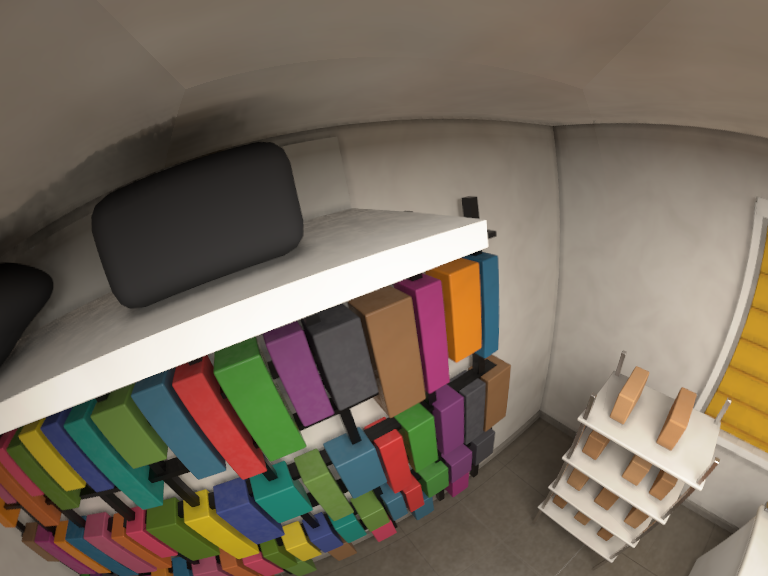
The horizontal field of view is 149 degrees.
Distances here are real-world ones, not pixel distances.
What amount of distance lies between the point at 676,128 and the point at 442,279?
1.809 meters

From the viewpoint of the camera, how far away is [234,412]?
3.503 ft

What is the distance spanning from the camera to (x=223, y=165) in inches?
17.62

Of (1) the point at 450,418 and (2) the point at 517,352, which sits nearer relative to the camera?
(1) the point at 450,418

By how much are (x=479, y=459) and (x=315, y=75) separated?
2.548 meters

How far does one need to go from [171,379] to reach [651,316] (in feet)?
9.360

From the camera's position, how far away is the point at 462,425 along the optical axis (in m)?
1.703

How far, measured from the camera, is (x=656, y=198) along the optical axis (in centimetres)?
126.6

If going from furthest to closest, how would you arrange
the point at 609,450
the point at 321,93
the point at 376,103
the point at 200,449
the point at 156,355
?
the point at 609,450 → the point at 200,449 → the point at 376,103 → the point at 321,93 → the point at 156,355

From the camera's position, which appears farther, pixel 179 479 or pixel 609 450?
pixel 609 450

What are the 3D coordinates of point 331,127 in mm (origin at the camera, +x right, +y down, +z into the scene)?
(-215, -659, 1072)

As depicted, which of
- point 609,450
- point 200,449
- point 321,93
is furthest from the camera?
point 609,450

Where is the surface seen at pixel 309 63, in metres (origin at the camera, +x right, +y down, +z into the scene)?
(-0.132, -0.398, 0.404)

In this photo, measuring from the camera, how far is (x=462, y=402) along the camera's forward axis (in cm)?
162.0

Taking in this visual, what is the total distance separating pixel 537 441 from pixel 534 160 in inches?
107.99

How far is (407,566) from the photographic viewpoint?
166.2 cm

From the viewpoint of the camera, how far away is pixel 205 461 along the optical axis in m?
0.931

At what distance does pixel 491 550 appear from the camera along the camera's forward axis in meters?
1.642

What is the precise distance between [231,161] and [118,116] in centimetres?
24.3

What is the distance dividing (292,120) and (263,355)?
0.882m

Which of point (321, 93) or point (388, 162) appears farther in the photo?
point (388, 162)

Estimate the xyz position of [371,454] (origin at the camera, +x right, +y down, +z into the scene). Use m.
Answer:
(-0.065, 0.872, 1.372)

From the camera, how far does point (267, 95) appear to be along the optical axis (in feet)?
1.676
